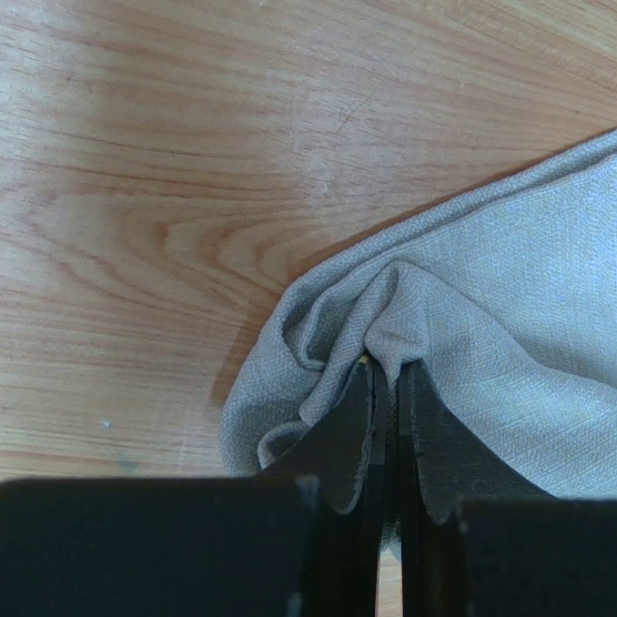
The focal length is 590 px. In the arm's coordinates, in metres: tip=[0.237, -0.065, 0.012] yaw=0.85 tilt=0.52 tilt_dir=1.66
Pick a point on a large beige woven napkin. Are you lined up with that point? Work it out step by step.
Large beige woven napkin: pixel (613, 295)
Going straight down, the gripper lands at: (383, 352)
Error right in the picture: about 0.073 m
Error up in the picture: about 0.004 m
Picture right, in the arm's axes = (cos(yaw), sin(yaw)) = (cos(0.85), sin(0.85)) = (0.660, 0.751)
Picture up, in the arm's axes = (-sin(yaw), cos(yaw)) = (-0.751, 0.660)
Move = error right * picture right + error up * picture up = 0.073 * (0.660, 0.751) + 0.004 * (-0.751, 0.660) = (0.045, 0.057) m
Goal = tip + move = (0.237, -0.065) + (0.045, 0.057) = (0.282, -0.008) m
Distance to move = sqrt(0.045^2 + 0.057^2) = 0.073 m
Lined up (within 0.02 m)? 0.073 >= 0.02, so no
